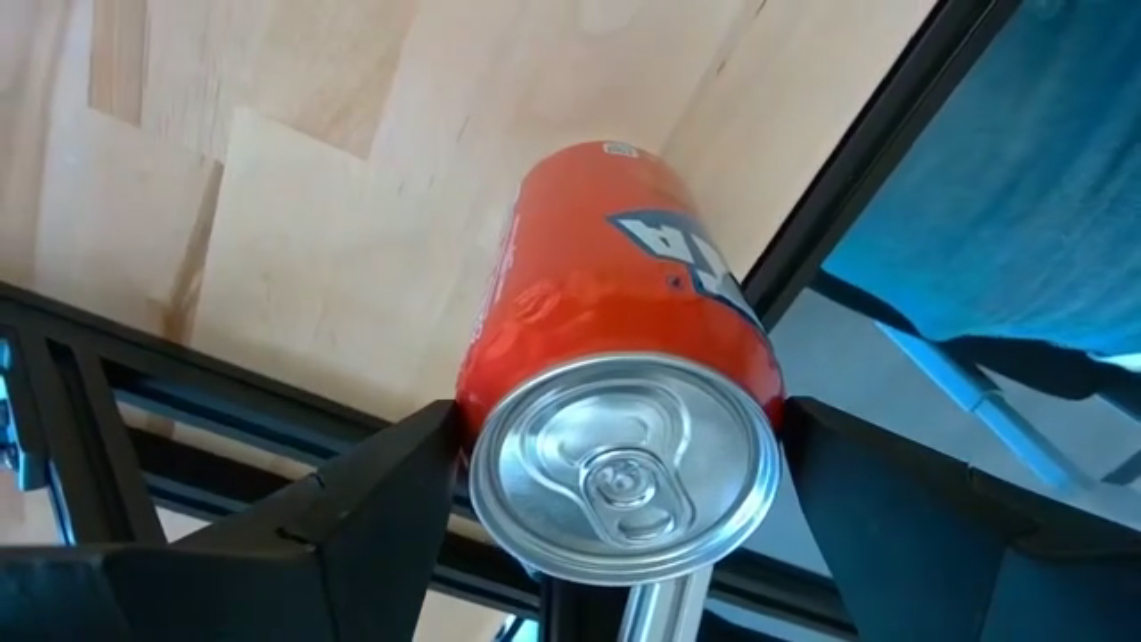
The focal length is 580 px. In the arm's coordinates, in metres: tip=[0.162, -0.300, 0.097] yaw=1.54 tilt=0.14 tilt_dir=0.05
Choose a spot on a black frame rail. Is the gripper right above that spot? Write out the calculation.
Black frame rail: pixel (838, 179)
Where the gripper would land: (627, 427)
Error right in the picture ≈ 0.083 m
Error up in the picture ≈ 0.020 m
Picture right, in the arm's axes = (cos(yaw), sin(yaw)) = (cos(1.54), sin(1.54)) = (0.031, 1.000)
Picture up, in the arm's axes = (-sin(yaw), cos(yaw)) = (-1.000, 0.031)
Move = error right × picture right + error up × picture up = 0.083 × (0.031, 1.000) + 0.020 × (-1.000, 0.031) = (-0.017, 0.084) m
Target = tip + move = (0.162, -0.300) + (-0.017, 0.084) = (0.145, -0.216) m
Length of the move = √((-0.017)² + 0.084²) = 0.086 m
Lined up (within 0.02 m)? 0.086 ≥ 0.02, so no
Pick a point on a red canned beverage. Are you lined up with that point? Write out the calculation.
Red canned beverage: pixel (614, 339)
Where the gripper would land: (627, 427)
Error right in the picture ≈ -0.004 m
Error up in the picture ≈ 0.023 m
Picture right, in the arm's axes = (cos(yaw), sin(yaw)) = (cos(1.54), sin(1.54)) = (0.031, 1.000)
Picture up, in the arm's axes = (-sin(yaw), cos(yaw)) = (-1.000, 0.031)
Move = error right × picture right + error up × picture up = -0.004 × (0.031, 1.000) + 0.023 × (-1.000, 0.031) = (-0.023, -0.003) m
Target = tip + move = (0.162, -0.300) + (-0.023, -0.003) = (0.139, -0.303) m
Length of the move = √((-0.023)² + (-0.003)²) = 0.023 m
Lined up (within 0.02 m)? 0.023 ≥ 0.02, so no
